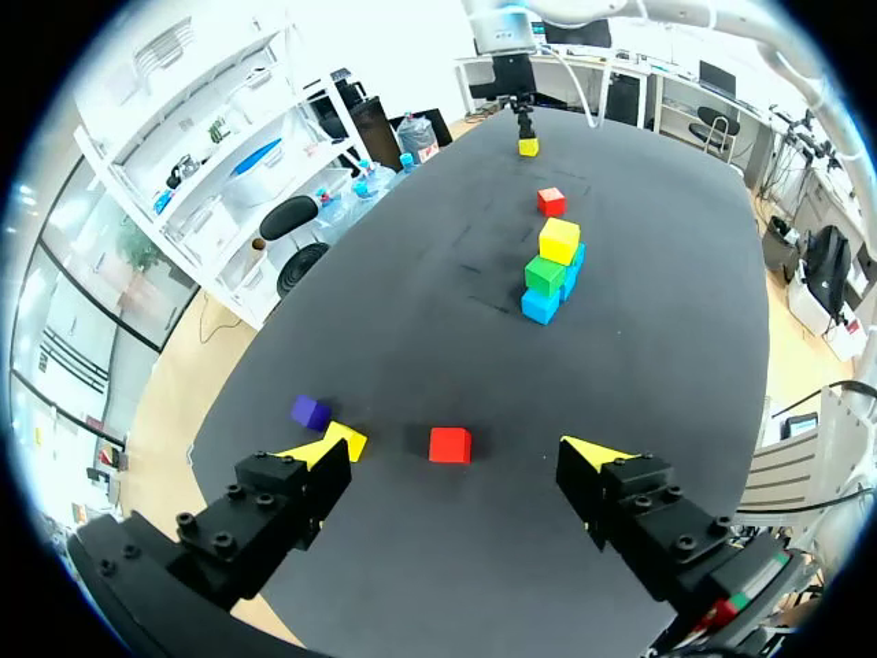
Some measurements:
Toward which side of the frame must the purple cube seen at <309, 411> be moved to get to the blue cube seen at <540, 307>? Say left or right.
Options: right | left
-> right
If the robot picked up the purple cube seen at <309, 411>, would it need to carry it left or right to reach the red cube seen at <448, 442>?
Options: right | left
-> right
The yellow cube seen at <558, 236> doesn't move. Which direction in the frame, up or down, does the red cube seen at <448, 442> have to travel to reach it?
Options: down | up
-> up
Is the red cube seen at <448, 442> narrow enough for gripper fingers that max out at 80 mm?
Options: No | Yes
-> Yes
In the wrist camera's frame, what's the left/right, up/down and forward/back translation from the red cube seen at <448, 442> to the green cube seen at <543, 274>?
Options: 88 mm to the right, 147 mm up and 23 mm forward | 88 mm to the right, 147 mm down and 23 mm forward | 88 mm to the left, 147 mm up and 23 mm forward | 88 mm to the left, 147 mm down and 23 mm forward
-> 88 mm to the right, 147 mm up and 23 mm forward
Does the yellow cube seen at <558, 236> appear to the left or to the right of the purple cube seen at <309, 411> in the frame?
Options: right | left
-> right
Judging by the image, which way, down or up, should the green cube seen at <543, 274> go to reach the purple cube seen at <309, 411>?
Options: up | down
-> down
